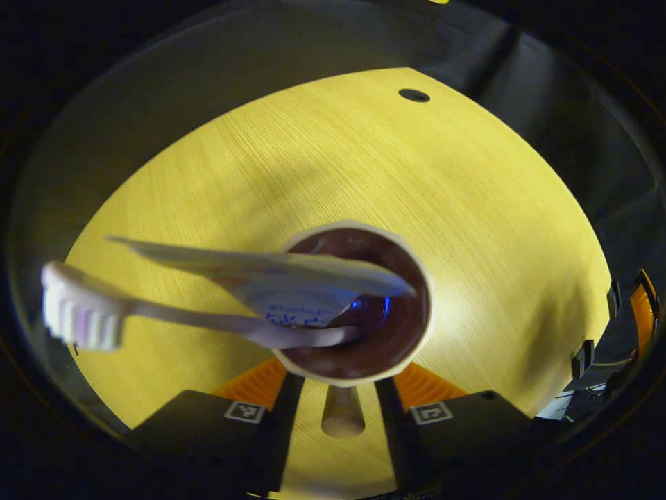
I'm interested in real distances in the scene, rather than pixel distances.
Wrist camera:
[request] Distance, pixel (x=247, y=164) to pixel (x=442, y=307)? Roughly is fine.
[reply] About 28 cm.
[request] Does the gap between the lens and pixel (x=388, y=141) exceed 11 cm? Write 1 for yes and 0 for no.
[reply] 1
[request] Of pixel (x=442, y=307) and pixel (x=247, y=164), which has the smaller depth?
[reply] Pixel (x=442, y=307).
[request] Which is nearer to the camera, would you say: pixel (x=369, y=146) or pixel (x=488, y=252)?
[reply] Pixel (x=488, y=252).
